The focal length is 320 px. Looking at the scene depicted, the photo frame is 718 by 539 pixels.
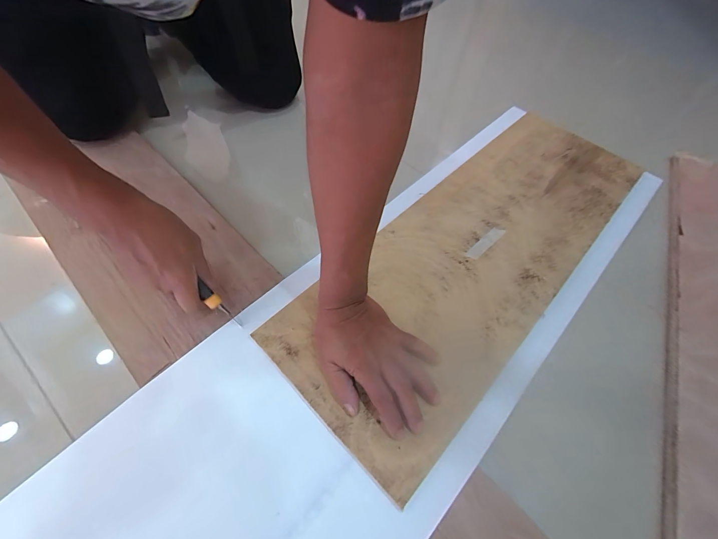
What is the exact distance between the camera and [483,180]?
56.5cm

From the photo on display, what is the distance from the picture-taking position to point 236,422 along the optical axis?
1.156 ft

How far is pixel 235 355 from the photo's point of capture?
1.271 feet

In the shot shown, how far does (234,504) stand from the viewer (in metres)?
0.313

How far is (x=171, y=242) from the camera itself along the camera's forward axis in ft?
1.146

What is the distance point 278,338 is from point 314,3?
32.1cm

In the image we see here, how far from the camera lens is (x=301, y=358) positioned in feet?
1.240

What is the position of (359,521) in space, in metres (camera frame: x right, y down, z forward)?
(0.000, 0.242, 0.307)

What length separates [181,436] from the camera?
33.9 cm

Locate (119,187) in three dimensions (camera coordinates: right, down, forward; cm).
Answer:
(-24.0, -8.2, 32.0)

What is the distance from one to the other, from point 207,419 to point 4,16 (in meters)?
0.576

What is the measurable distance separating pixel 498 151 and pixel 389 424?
527 millimetres

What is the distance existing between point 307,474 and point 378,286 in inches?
9.05

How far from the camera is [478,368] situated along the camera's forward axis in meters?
0.383

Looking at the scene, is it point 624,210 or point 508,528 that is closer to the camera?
point 508,528

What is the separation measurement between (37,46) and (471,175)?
2.211 ft

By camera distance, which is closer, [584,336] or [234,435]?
[234,435]

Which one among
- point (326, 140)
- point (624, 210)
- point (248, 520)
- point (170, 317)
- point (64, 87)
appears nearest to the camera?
point (326, 140)

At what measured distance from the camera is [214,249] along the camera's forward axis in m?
0.458

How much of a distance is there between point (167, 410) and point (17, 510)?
0.481 feet

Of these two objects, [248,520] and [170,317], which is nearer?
[248,520]

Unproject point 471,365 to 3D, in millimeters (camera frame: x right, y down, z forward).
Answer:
(135, 116, 384)

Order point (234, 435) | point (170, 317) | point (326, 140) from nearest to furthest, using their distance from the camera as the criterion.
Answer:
point (326, 140)
point (234, 435)
point (170, 317)
